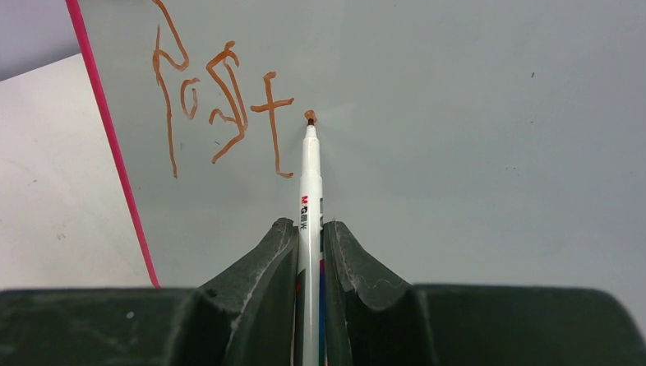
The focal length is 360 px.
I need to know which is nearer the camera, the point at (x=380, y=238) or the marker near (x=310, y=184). The marker near (x=310, y=184)
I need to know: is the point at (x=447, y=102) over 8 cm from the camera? Yes
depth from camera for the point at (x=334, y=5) Around 14.0 cm
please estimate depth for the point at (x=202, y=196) Around 21.7 cm
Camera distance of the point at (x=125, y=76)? Around 17.6 cm
